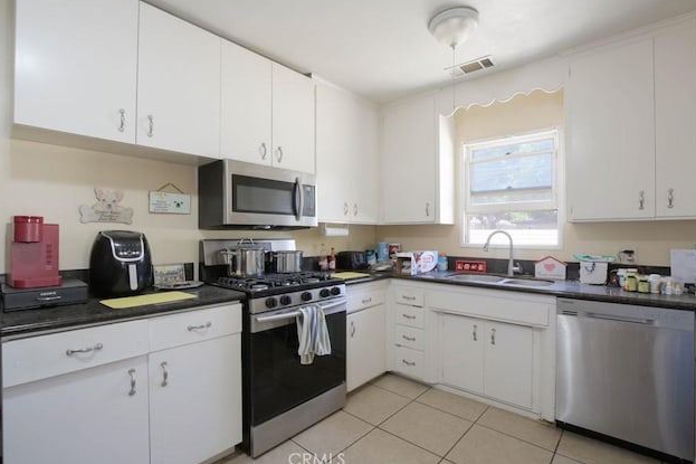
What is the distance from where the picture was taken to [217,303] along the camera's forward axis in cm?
177

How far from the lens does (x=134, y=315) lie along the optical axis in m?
1.49

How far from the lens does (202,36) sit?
203 cm

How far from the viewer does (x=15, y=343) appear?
1.21 meters

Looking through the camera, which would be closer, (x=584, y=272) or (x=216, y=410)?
(x=216, y=410)

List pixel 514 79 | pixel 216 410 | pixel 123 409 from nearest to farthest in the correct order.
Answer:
1. pixel 123 409
2. pixel 216 410
3. pixel 514 79

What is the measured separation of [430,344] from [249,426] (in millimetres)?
1437

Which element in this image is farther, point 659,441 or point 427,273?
point 427,273

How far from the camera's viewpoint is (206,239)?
2.36 metres

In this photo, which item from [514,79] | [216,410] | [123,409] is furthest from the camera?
[514,79]

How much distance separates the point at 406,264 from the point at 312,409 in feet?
4.47

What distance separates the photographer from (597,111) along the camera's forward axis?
7.52 ft

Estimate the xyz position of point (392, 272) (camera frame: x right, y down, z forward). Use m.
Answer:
(0.39, 0.35, 3.01)

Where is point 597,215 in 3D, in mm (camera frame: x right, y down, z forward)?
(1637, -109, 2301)

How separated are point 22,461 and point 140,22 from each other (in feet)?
6.50

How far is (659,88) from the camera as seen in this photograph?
2101 millimetres

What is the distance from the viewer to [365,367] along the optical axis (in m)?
2.68

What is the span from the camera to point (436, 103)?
9.98ft

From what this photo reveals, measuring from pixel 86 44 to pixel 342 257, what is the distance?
2230 millimetres

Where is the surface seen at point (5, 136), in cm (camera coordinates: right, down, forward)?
(-166, -46, 166)

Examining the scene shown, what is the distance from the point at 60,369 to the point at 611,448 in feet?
8.98

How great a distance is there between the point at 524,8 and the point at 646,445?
2442 millimetres
